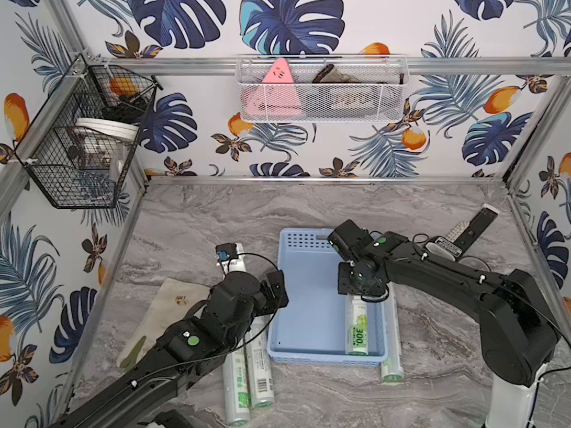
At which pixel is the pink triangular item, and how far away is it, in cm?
(271, 97), 88.5 cm
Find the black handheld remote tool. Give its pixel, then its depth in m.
(463, 234), 1.096 m
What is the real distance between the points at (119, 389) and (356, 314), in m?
0.50
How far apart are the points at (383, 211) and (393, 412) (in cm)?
55.4
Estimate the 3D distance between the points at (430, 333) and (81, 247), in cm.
87.6
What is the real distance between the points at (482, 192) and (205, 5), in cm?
92.6
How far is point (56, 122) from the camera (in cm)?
79.5
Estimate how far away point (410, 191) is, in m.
1.22
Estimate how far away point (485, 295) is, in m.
0.52
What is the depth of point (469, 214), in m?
1.15
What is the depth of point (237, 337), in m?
0.61
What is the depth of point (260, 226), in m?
1.13
